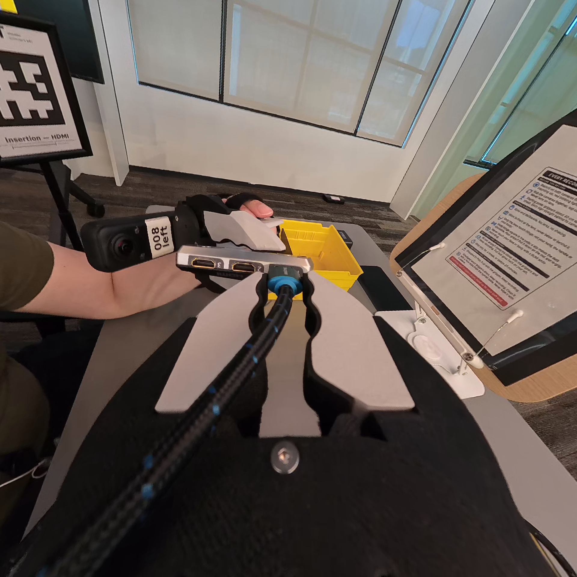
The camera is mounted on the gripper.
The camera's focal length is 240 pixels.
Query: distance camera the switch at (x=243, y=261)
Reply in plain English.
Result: It's 15 cm away.
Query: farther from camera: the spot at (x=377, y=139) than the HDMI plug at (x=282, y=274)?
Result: Yes
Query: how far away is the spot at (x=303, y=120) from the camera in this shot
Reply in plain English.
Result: The camera is 268 cm from the spot at (x=303, y=120).
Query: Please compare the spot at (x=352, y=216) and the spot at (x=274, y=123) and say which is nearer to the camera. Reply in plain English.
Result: The spot at (x=274, y=123) sits closer.
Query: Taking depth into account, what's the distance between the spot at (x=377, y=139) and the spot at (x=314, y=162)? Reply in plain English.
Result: Straight line: 85 cm.
